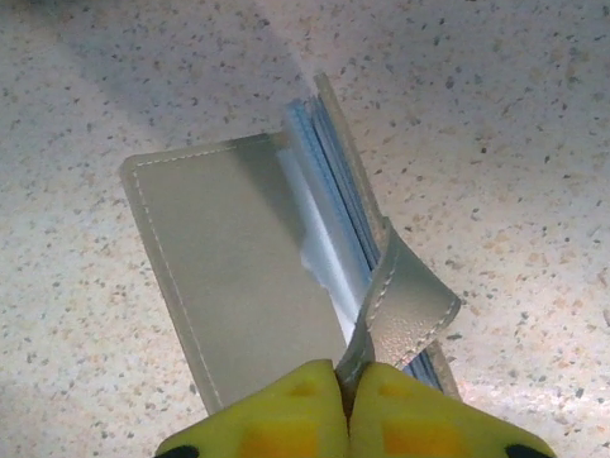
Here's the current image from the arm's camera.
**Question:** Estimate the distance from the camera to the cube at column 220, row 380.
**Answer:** There isn't a cube in this view.

**Question:** Does the surface at column 418, row 143 or the surface at column 98, row 14 sit farther from the camera?
**Answer:** My answer is the surface at column 98, row 14.

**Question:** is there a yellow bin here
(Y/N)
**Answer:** N

